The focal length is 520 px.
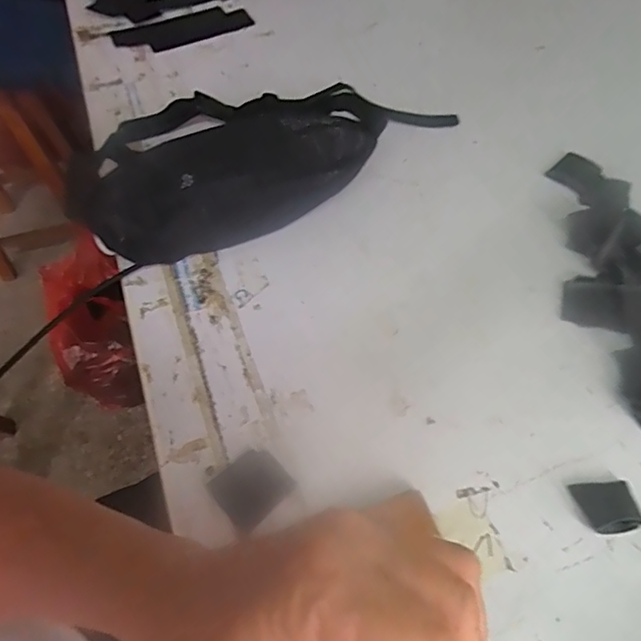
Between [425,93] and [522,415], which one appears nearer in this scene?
[522,415]

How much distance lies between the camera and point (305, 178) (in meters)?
0.507

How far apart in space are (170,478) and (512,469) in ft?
0.900

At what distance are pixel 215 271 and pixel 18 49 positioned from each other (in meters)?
0.735

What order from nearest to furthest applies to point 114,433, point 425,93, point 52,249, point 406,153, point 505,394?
point 505,394 → point 406,153 → point 425,93 → point 114,433 → point 52,249

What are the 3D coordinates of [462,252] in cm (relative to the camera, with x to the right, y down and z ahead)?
(14.7, -7.0, 53.2)

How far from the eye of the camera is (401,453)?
423 millimetres

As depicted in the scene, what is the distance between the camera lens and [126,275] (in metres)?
0.504

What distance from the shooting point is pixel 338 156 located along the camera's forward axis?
518mm

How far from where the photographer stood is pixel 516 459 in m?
0.422

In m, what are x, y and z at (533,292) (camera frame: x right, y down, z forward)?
(0.209, -0.028, 0.507)

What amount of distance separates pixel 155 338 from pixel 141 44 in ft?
1.559

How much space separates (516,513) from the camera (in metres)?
0.401

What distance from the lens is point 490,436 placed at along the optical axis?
43.1cm

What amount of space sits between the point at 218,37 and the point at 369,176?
13.70 inches

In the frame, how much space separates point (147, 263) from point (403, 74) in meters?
0.432

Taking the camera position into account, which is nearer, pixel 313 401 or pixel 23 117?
pixel 313 401

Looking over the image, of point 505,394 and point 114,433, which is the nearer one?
point 505,394

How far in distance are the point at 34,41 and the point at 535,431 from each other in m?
1.024

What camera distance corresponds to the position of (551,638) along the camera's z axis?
360 millimetres

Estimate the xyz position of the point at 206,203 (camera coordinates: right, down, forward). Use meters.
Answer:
(-0.108, -0.111, 0.485)

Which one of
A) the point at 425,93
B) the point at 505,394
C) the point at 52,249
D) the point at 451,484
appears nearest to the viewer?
the point at 451,484

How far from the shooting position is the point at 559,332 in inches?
19.11
